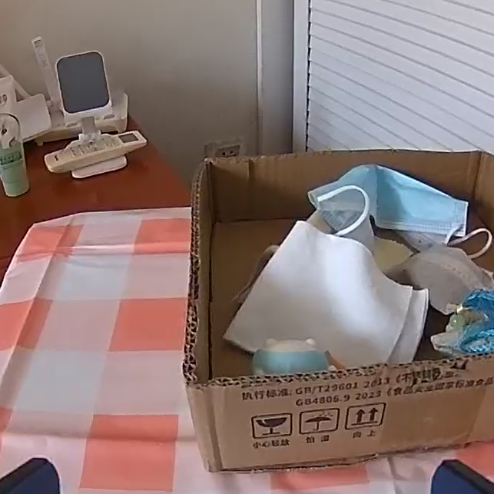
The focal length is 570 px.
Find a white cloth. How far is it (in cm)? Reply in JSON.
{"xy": [336, 292], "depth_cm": 36.2}
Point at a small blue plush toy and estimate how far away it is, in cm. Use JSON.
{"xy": [290, 356], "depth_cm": 30.2}
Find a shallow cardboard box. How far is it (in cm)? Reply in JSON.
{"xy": [406, 419], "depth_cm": 29.3}
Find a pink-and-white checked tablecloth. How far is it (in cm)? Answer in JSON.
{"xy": [113, 350], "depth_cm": 39.6}
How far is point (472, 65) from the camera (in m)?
0.61
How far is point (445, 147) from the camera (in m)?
0.71
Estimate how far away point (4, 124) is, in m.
0.62
